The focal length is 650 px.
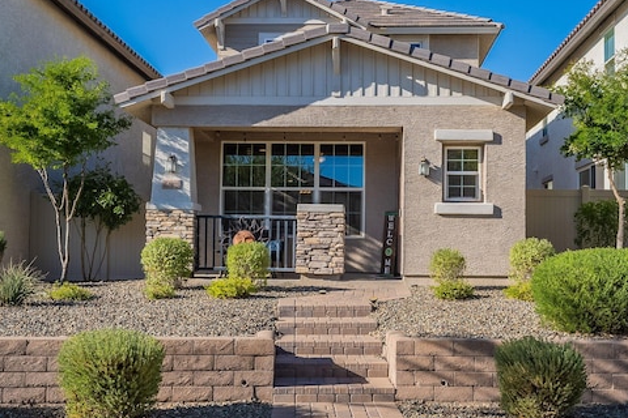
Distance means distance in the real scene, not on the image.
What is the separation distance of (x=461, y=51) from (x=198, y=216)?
7924 millimetres

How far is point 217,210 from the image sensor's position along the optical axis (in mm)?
14434

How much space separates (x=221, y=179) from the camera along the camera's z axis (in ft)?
47.7

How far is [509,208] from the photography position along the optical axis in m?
12.2

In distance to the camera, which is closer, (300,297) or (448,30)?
(300,297)

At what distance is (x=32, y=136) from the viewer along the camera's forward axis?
12941 millimetres

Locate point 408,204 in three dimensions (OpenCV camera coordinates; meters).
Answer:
(1.80, -0.09, 12.29)

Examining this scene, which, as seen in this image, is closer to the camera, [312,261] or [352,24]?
[312,261]

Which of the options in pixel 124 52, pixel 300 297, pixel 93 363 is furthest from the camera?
pixel 124 52

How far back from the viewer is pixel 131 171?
61.6 feet

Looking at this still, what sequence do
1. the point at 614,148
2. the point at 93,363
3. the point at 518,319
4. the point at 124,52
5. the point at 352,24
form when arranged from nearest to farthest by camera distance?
the point at 93,363
the point at 518,319
the point at 614,148
the point at 352,24
the point at 124,52

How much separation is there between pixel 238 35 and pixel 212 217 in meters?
5.66

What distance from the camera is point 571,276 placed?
7.82m

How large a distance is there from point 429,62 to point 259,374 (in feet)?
24.1

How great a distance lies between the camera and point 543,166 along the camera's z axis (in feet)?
73.1

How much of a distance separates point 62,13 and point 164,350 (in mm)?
12597

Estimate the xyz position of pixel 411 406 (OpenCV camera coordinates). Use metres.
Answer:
(1.05, 2.13, 7.05)

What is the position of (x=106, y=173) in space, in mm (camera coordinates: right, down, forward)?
(-4865, -849, 15445)

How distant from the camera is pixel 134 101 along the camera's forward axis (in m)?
12.3

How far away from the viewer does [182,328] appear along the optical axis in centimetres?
838

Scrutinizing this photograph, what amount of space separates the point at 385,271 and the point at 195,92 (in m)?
5.32

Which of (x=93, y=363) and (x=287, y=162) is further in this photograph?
(x=287, y=162)

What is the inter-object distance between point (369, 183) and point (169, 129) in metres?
4.45
